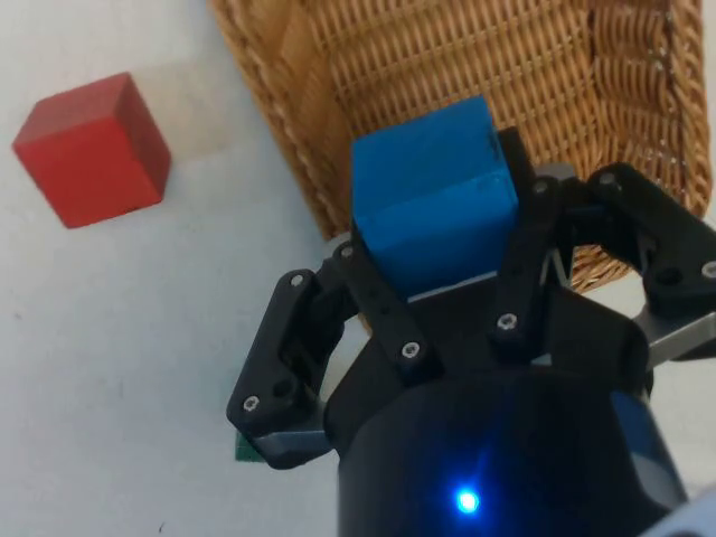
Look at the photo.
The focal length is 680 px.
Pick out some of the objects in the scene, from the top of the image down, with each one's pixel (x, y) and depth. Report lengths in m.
- wicker basket: [589, 85], 0.355 m
- red cube: [96, 152], 0.311 m

